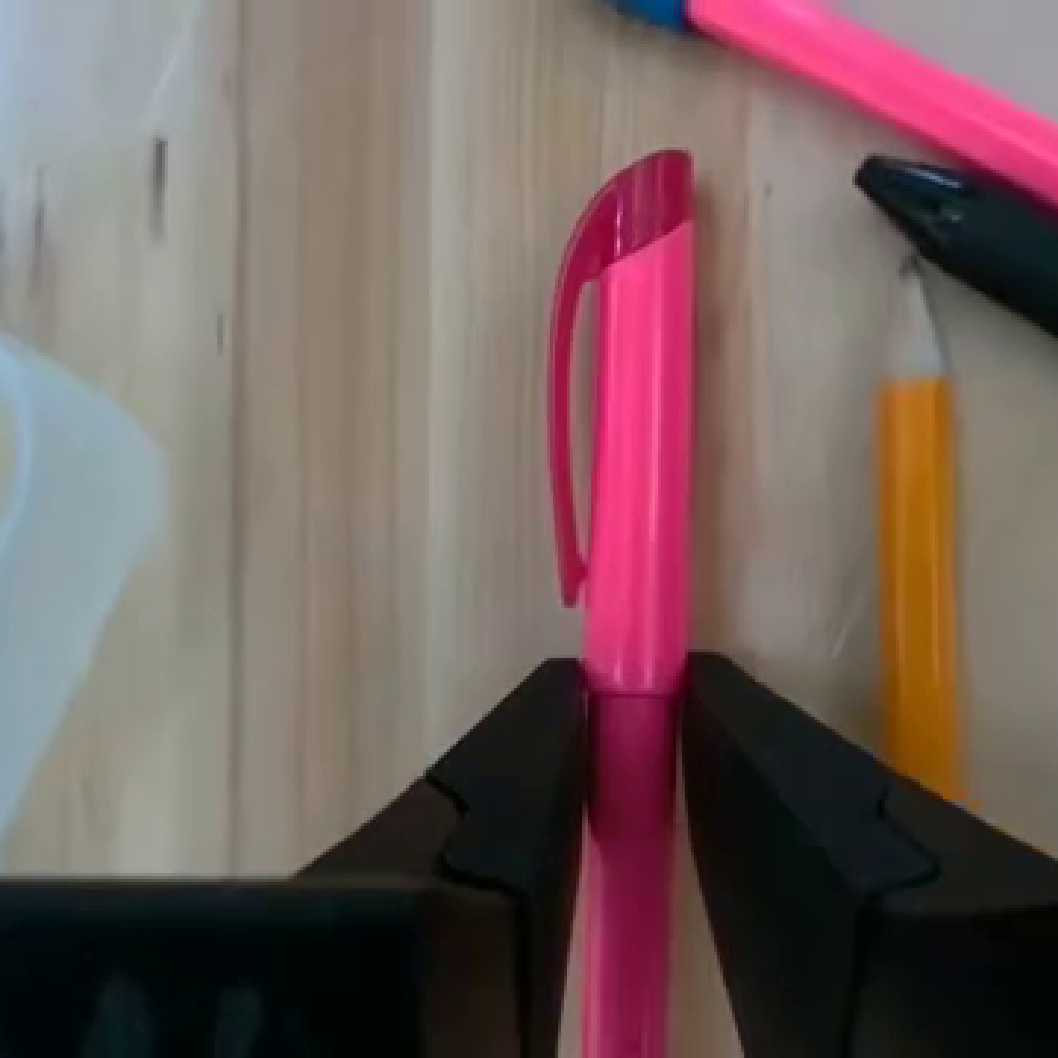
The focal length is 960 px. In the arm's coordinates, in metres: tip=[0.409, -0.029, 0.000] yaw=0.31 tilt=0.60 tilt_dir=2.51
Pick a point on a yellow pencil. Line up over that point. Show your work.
Yellow pencil: at (918, 574)
Where the gripper would land: (638, 705)
Offset right in the picture ≈ 0.031 m
Offset up in the picture ≈ 0.014 m
Picture right, in the arm's axes = (cos(yaw), sin(yaw)) = (cos(0.31), sin(0.31)) = (0.952, 0.305)
Picture up, in the arm's axes = (-sin(yaw), cos(yaw)) = (-0.305, 0.952)
Move = offset right × picture right + offset up × picture up = 0.031 × (0.952, 0.305) + 0.014 × (-0.305, 0.952) = (0.025, 0.023) m
Goal = tip + move = (0.409, -0.029) + (0.025, 0.023) = (0.434, -0.006) m
Distance to move = √(0.025² + 0.023²) = 0.034 m
Lined up to begin with (within 0.02 m)? 0.034 ≥ 0.02, so no
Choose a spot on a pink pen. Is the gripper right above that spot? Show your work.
Pink pen: at (630, 442)
Where the gripper would land: (638, 705)
Offset right in the picture ≈ 0.003 m
Offset up in the picture ≈ 0.028 m
Picture right, in the arm's axes = (cos(yaw), sin(yaw)) = (cos(0.31), sin(0.31)) = (0.952, 0.305)
Picture up, in the arm's axes = (-sin(yaw), cos(yaw)) = (-0.305, 0.952)
Move = offset right × picture right + offset up × picture up = 0.003 × (0.952, 0.305) + 0.028 × (-0.305, 0.952) = (-0.006, 0.028) m
Goal = tip + move = (0.409, -0.029) + (-0.006, 0.028) = (0.403, -0.001) m
Distance to move = √((-0.006)² + 0.028²) = 0.029 m
Lined up (within 0.02 m)? 0.029 ≥ 0.02, so no
